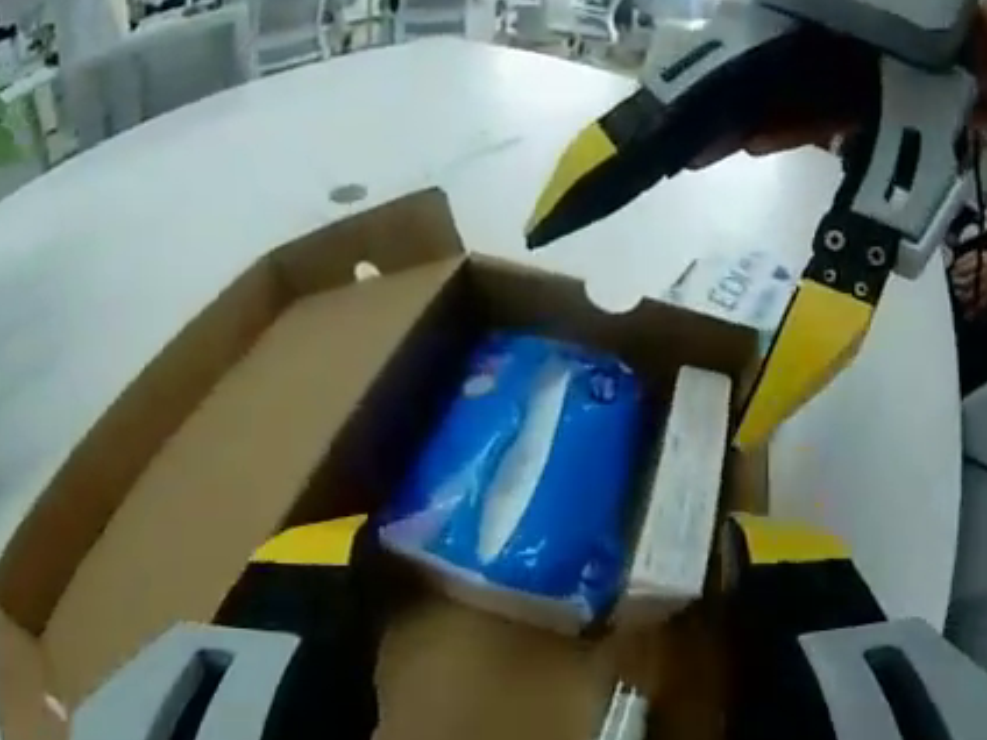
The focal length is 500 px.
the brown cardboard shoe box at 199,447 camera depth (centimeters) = 20.3
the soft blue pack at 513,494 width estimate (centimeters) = 8.6
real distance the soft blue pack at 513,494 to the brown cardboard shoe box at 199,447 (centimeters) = 16.5
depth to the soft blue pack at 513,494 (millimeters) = 182
